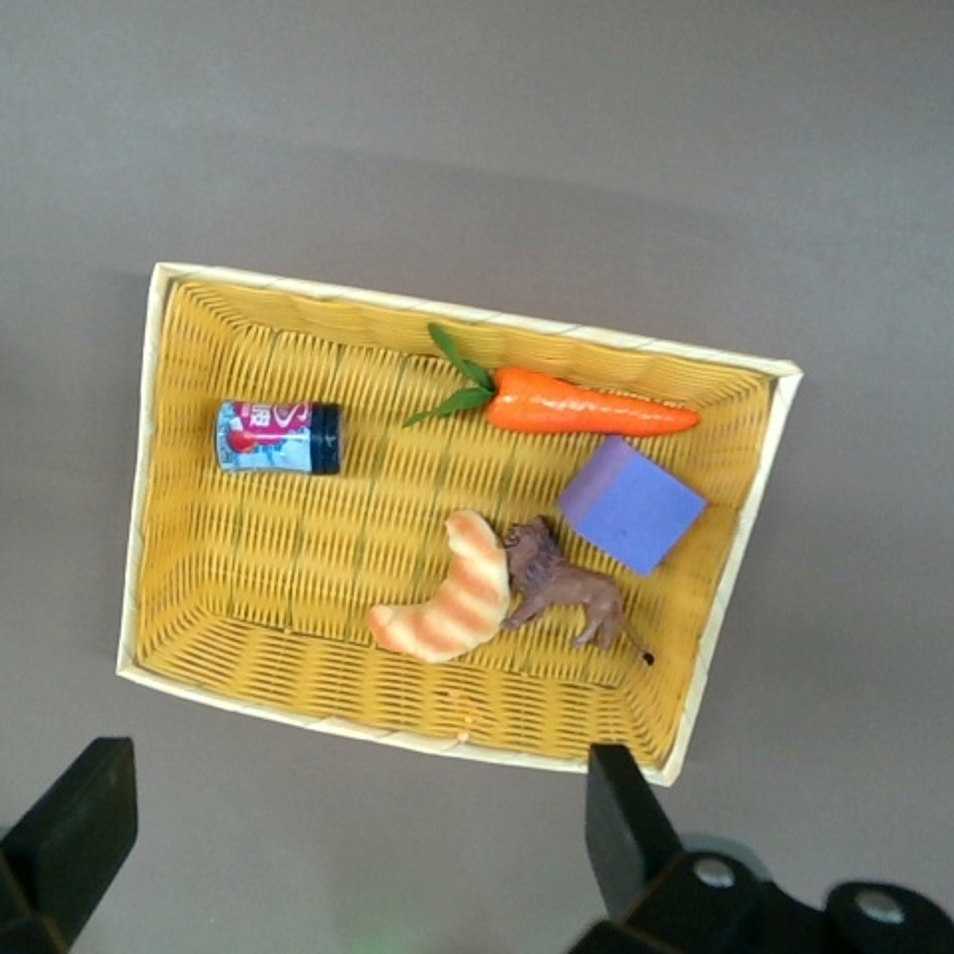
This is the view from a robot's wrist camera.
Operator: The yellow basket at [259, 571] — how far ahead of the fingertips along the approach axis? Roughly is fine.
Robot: roughly 39 centimetres
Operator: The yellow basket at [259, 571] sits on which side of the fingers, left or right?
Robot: left
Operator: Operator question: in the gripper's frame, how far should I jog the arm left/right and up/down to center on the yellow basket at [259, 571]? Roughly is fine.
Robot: 10 centimetres left, 5 centimetres down
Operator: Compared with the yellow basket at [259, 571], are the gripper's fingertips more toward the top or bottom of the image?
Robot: bottom
